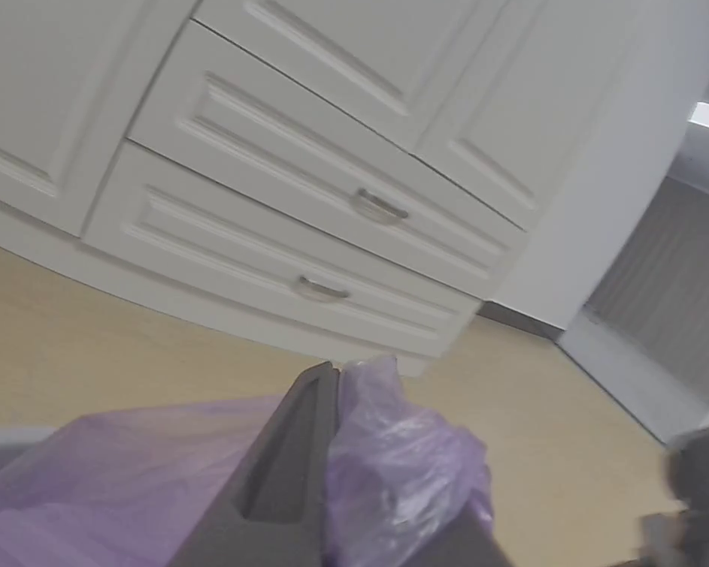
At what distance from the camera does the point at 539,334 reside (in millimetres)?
2241

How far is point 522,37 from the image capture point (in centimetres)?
55.6

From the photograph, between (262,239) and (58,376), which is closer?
(58,376)

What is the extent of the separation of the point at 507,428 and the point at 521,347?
0.864 meters

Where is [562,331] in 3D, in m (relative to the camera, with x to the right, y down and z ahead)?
(1.284, 0.349, 2.338)

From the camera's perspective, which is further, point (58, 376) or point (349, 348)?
point (349, 348)

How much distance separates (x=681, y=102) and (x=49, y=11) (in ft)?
8.948

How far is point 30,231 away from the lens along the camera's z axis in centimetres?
47.5

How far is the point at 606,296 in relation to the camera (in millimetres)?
5718

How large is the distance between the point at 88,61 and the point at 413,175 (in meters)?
0.520

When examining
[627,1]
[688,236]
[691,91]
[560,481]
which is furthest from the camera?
[688,236]

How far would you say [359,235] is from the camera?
0.664 metres

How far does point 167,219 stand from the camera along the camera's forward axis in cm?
53.6

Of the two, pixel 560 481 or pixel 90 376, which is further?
pixel 560 481

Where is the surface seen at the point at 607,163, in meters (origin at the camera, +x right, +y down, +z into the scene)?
(1.255, -0.519, 1.655)

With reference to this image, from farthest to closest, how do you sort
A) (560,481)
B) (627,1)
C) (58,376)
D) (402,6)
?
(560,481) > (627,1) > (402,6) > (58,376)

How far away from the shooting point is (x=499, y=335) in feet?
5.909

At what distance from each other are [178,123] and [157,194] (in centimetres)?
11.1

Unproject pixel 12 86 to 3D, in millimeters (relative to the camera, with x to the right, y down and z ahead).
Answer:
(-446, -222, 348)

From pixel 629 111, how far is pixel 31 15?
2191mm

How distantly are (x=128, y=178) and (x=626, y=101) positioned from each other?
6.633 ft

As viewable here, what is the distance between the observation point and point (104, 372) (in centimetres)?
47.5

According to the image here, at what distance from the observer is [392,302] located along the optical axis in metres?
0.794
